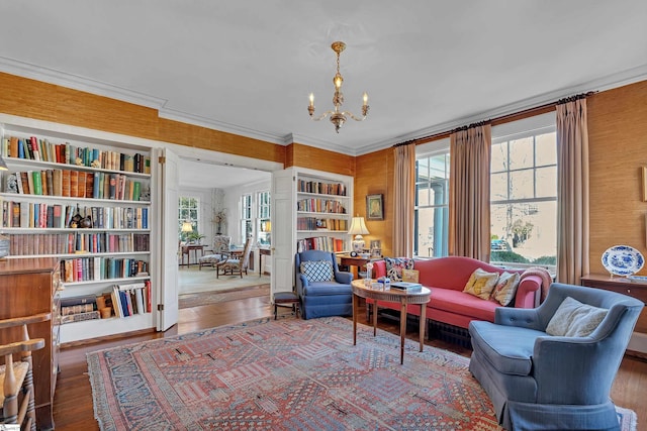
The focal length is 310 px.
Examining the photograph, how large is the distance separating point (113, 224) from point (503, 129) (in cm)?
514

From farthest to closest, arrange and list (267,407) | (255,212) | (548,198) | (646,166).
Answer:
(255,212) > (548,198) > (646,166) > (267,407)

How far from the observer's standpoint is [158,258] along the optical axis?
3.93 m

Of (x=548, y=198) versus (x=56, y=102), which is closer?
(x=56, y=102)

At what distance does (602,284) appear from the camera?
3.09 meters

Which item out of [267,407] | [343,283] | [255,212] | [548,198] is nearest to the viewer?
[267,407]

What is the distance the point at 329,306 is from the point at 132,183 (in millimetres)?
3035

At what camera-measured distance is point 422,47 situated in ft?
9.30

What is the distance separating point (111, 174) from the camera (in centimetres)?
383

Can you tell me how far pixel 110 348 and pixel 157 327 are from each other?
641 mm

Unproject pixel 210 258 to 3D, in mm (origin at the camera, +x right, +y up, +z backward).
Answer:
(-3113, -1200, -8656)

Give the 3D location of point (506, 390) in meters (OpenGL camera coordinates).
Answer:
(1.18, -1.12, -2.01)

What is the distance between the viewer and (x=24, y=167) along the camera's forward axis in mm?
3389

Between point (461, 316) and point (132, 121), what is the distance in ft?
14.6

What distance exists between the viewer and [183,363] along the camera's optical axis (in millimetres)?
2932

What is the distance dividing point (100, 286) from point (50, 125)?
1.87 m

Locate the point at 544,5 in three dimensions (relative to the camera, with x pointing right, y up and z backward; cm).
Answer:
(161, 153, -228)

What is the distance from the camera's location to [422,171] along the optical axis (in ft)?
18.0

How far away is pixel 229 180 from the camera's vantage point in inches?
366

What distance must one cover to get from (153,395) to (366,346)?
200 centimetres

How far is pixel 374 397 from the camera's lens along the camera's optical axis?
7.70 feet

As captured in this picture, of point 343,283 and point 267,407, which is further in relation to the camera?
point 343,283

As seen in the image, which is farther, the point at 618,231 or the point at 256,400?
the point at 618,231
